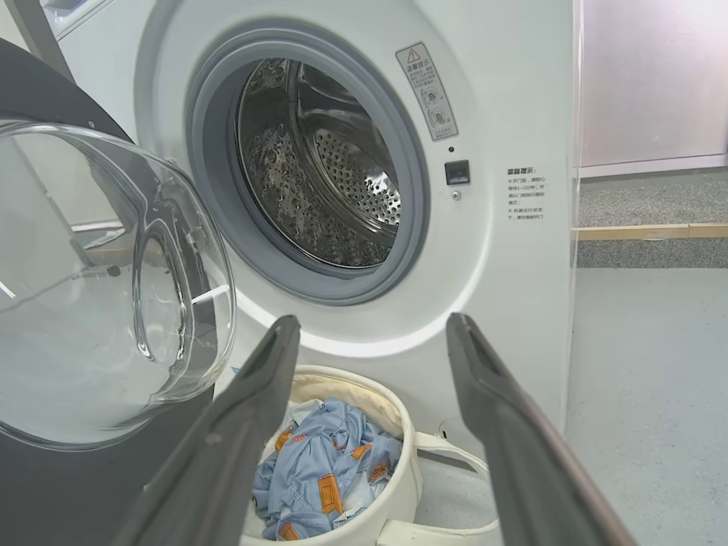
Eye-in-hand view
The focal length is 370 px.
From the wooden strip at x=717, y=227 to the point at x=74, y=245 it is 45.7 inches.
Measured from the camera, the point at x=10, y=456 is 9.6 inches away.
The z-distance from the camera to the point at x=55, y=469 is 10.7 inches.
